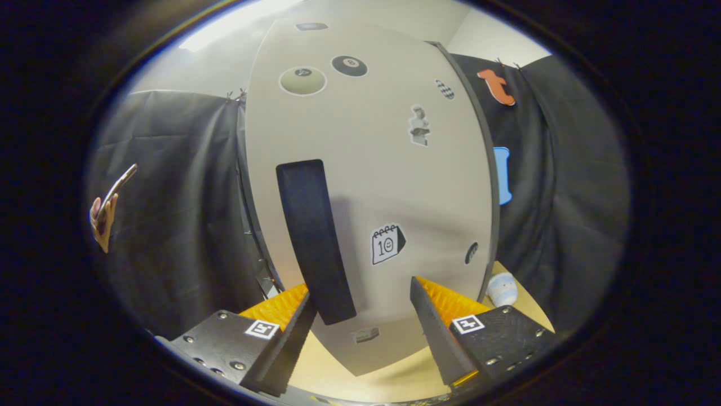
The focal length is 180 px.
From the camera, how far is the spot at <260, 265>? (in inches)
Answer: 33in
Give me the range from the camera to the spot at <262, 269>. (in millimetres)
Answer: 840mm
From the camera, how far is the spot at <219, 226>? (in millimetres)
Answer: 651mm
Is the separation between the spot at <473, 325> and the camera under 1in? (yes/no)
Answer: no
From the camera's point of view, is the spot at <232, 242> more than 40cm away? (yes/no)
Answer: yes
